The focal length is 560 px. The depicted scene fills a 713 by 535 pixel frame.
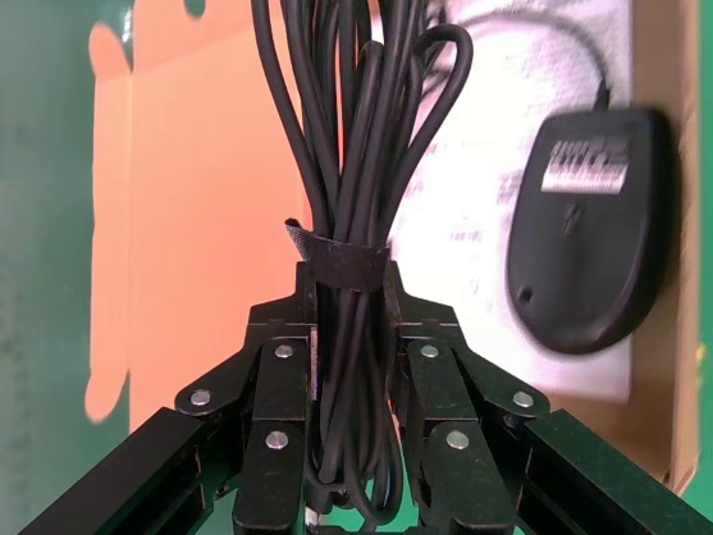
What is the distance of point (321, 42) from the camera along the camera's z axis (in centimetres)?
14.2

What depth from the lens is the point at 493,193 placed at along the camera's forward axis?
285 millimetres

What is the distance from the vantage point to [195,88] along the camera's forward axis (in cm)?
40.6

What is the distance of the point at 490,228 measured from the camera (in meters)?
0.285

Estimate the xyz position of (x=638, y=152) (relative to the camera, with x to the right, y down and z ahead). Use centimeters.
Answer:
(11.2, -4.6, 23.1)

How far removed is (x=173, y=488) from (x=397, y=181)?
0.090 meters

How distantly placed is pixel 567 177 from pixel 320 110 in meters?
0.152

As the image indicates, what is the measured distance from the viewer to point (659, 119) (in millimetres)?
231

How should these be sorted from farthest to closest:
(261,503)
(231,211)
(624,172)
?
(231,211) → (624,172) → (261,503)

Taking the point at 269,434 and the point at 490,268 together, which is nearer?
the point at 269,434

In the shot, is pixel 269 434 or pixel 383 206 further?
pixel 383 206

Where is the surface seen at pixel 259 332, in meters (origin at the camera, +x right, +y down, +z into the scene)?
(-0.023, 0.015, 0.130)

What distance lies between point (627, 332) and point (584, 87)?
0.110m

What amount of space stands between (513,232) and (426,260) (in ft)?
0.184

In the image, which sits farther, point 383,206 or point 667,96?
point 667,96

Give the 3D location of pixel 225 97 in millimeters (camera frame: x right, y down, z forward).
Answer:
(-92, -118, 383)

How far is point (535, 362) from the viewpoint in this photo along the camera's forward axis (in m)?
0.271

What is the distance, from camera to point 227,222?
0.383 meters

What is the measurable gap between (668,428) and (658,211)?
0.089m

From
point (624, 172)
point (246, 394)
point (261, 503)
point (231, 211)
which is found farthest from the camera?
point (231, 211)

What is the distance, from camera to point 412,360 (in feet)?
0.391

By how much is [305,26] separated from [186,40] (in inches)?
12.63

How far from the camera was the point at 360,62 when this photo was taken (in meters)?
0.140
